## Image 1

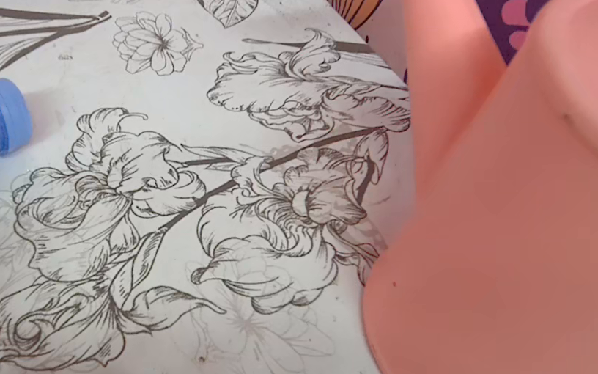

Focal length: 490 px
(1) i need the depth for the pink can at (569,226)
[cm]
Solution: Depth: 13.6cm.
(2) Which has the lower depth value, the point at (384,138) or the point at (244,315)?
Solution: The point at (244,315), I think.
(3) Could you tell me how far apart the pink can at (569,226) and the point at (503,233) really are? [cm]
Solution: I get 1.8cm.
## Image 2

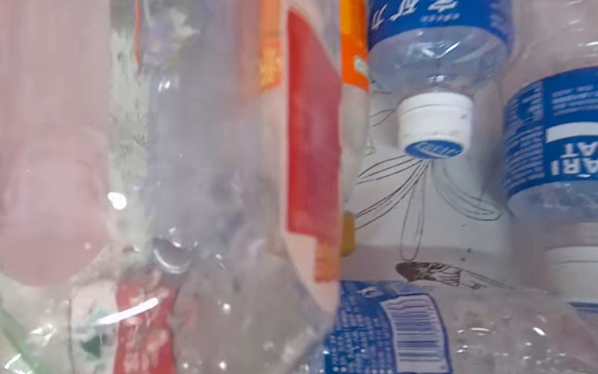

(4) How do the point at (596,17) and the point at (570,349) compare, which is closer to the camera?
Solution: The point at (570,349), by the look of it.
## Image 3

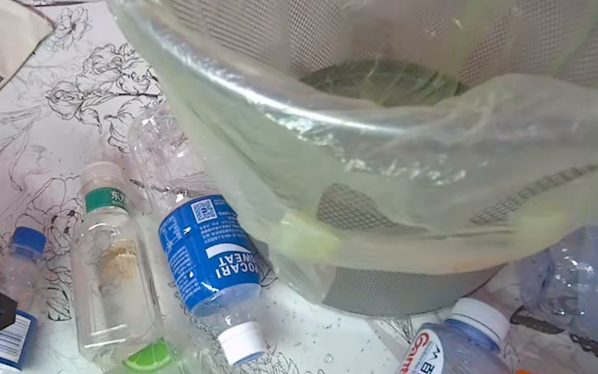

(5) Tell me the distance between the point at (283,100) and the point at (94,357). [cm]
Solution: That's roughly 28.9cm.
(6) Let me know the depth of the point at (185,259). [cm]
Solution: Roughly 36.4cm.
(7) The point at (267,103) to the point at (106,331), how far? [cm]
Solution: That's roughly 26.6cm.
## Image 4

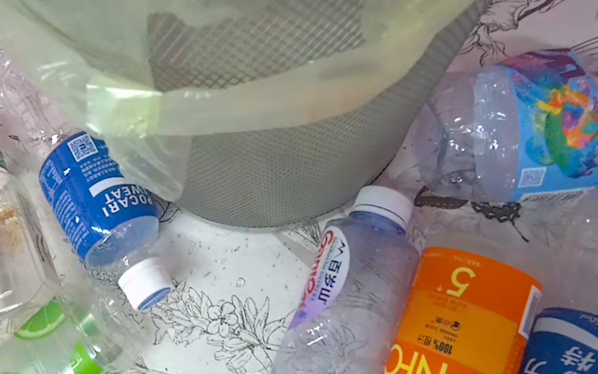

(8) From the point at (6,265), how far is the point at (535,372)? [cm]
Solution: Close to 30.5cm.
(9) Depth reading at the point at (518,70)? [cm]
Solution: Around 33.5cm.
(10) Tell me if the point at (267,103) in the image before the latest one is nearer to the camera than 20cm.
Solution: Yep
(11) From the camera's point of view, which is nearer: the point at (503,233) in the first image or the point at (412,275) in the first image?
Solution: The point at (503,233) in the first image is nearer.
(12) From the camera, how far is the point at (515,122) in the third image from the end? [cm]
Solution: Roughly 26.6cm.
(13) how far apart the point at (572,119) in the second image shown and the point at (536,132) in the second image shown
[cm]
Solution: Approximately 1.3cm.
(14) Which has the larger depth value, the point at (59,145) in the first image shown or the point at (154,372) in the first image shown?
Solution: It would be the point at (59,145) in the first image shown.
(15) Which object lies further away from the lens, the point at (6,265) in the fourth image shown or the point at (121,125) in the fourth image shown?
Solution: The point at (6,265) in the fourth image shown is the farther one.
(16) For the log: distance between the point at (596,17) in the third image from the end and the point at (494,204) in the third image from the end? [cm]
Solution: Approximately 8.8cm.
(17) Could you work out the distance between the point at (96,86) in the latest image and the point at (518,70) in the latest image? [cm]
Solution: 27.5cm
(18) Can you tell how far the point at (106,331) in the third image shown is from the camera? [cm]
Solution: Somewhere near 33.9cm.
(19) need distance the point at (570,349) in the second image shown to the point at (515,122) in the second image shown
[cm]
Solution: roughly 9.5cm
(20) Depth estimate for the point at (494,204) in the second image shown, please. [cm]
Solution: Estimated at 29.6cm.
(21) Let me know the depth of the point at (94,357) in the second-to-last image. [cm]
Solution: About 34.5cm.
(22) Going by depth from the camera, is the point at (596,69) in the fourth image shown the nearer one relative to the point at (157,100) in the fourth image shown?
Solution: Nope
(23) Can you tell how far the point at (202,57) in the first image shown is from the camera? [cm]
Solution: Around 31.0cm.
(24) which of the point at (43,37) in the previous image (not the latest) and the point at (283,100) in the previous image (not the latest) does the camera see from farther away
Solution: That's the point at (43,37) in the previous image (not the latest).
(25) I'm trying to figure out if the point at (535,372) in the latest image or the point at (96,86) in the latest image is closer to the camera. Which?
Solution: The point at (96,86) in the latest image is nearer.
